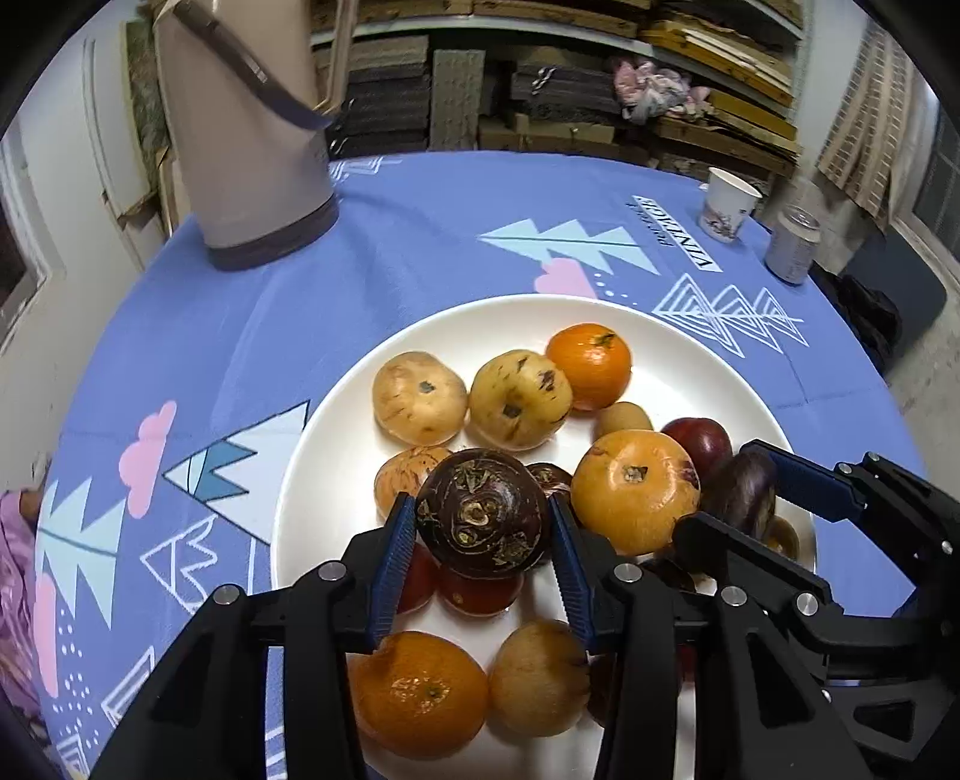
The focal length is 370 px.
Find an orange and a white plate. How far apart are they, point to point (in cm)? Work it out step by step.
Orange: at (594, 359), depth ≈ 16.7 cm
White plate: at (324, 504), depth ≈ 14.5 cm
Gap in the image plane ≈ 13.7 cm
Depth gap = 16.7 - 14.5 = 2.2 cm
Distance = √(gap in the image plane² + depth gap²) = √(13.7² + 2.2²) = 13.9 cm
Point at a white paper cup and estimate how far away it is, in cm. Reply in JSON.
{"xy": [731, 198], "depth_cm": 31.4}
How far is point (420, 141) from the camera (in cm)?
102.2
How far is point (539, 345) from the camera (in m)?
0.209
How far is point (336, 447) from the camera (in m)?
0.158
